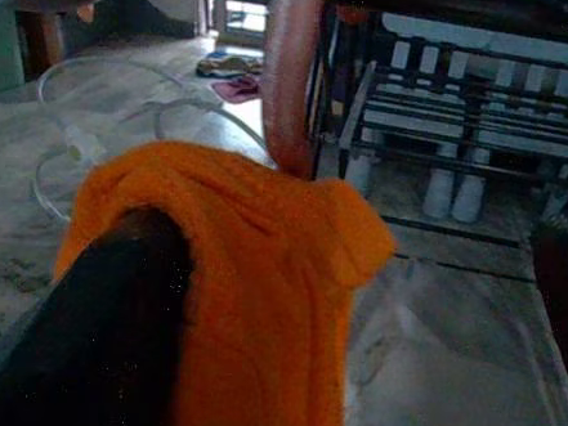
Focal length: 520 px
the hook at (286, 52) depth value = 0.097 m
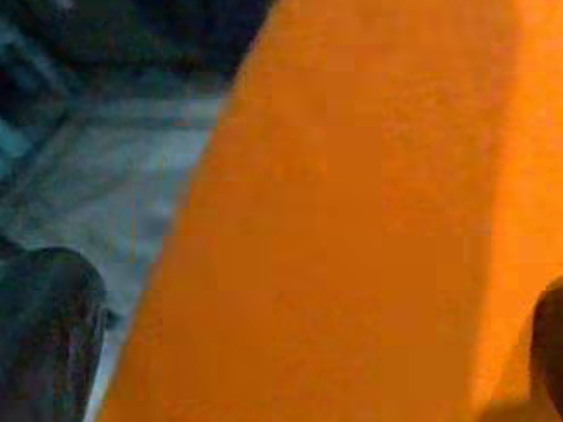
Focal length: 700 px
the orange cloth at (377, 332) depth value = 0.092 m
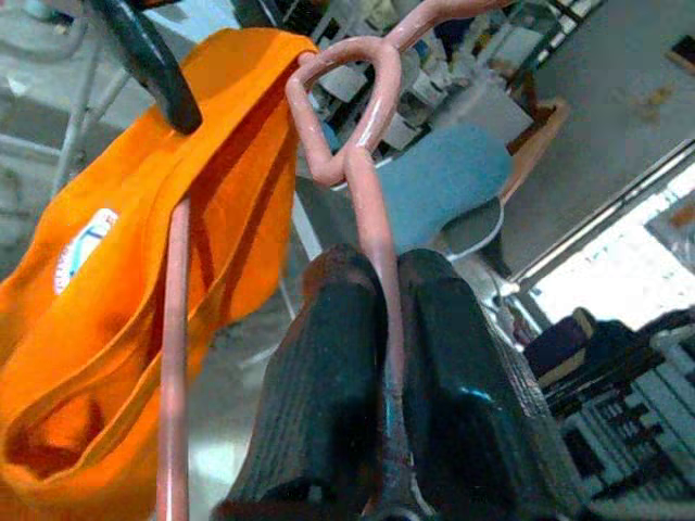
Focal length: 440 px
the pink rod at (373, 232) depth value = 0.092 m
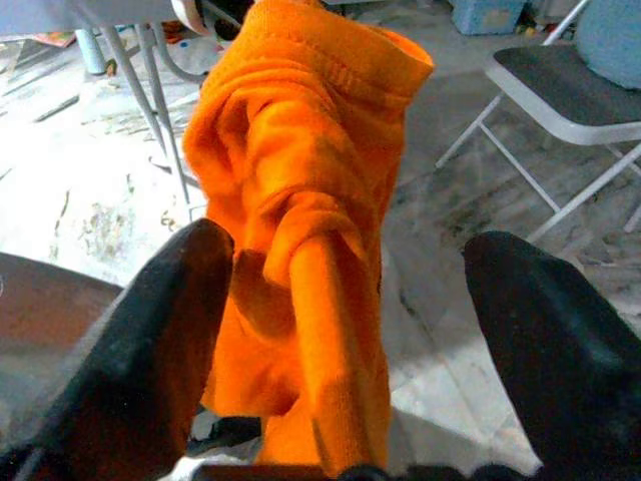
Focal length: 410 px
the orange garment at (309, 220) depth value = 0.085 m
